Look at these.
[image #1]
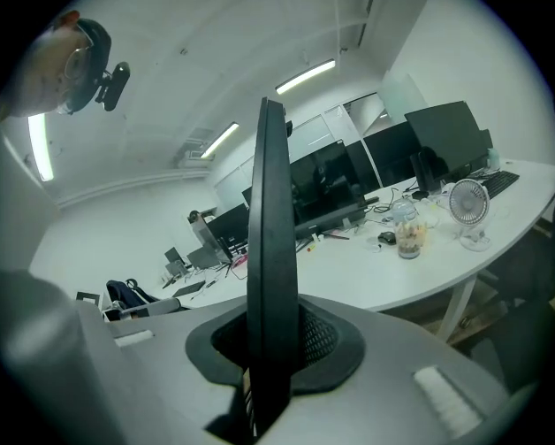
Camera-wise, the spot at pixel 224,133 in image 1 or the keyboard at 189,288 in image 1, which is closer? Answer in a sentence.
Depth-wise, of the spot at pixel 224,133 in image 1 and the keyboard at 189,288 in image 1, the nearer is the keyboard at 189,288 in image 1.
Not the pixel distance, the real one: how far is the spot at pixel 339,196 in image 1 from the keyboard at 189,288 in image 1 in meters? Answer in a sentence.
The straight-line distance between the spot at pixel 339,196 in image 1 and the keyboard at 189,288 in image 1 is 1.41 m.
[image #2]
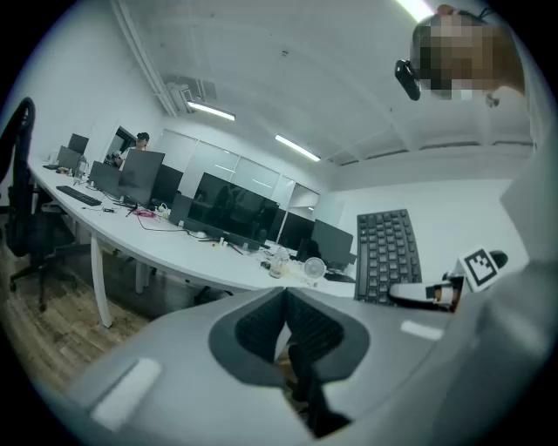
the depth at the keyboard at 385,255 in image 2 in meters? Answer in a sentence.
The distance from the camera to the keyboard at 385,255 in image 2 is 0.23 m.
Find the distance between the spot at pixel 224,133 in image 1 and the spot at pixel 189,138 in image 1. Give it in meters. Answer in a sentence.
Taking depth into account, the spot at pixel 224,133 in image 1 and the spot at pixel 189,138 in image 1 are 1.02 m apart.
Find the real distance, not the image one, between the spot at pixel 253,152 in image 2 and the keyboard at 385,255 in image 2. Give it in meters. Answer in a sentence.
As the crow flies, the spot at pixel 253,152 in image 2 to the keyboard at 385,255 in image 2 is 3.87 m.
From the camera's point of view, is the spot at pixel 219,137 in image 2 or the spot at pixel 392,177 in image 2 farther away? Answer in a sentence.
Measured from the camera, the farther of the spot at pixel 392,177 in image 2 and the spot at pixel 219,137 in image 2 is the spot at pixel 219,137 in image 2.
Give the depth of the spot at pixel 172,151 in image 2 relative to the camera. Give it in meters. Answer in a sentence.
The picture puts the spot at pixel 172,151 in image 2 at a depth of 2.64 m.
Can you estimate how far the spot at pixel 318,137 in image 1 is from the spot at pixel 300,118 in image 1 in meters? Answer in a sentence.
The estimated distance from the spot at pixel 318,137 in image 1 to the spot at pixel 300,118 in image 1 is 0.64 m.
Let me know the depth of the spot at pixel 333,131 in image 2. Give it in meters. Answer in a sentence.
As far as I can tell, the spot at pixel 333,131 in image 2 is 2.67 m from the camera.
